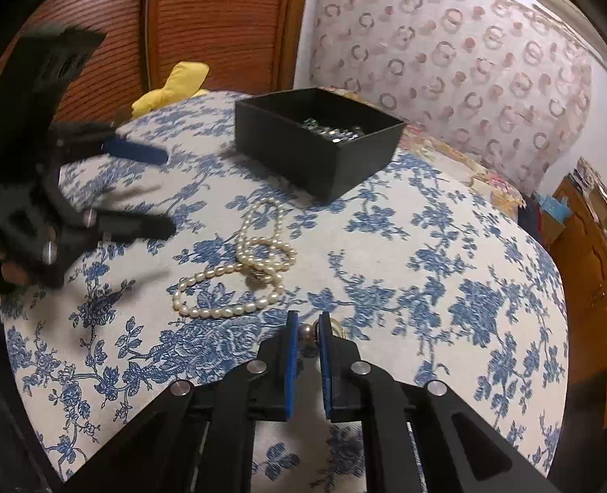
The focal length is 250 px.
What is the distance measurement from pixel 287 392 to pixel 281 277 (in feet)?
0.30

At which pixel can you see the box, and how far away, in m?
(318, 139), 0.169 m

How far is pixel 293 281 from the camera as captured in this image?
152mm

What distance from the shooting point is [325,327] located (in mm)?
100

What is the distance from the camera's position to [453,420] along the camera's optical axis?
45mm

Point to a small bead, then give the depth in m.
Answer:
(306,331), 0.131 m

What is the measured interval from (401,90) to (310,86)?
2.881 feet

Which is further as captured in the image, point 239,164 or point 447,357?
point 239,164

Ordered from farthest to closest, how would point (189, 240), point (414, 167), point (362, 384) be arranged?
1. point (414, 167)
2. point (189, 240)
3. point (362, 384)

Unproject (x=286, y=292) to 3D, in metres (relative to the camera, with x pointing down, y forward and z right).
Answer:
(0.027, 0.147, -0.010)

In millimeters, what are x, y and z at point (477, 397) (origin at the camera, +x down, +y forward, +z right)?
(97, 107, 114)

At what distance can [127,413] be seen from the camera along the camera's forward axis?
0.274 ft

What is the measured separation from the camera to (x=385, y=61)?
1473 mm

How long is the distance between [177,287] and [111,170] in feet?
0.67

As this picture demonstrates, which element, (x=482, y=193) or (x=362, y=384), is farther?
(x=482, y=193)

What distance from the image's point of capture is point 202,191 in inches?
7.87

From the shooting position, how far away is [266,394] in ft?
0.21

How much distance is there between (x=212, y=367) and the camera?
4.40 inches

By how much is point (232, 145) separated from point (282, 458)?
0.29 metres
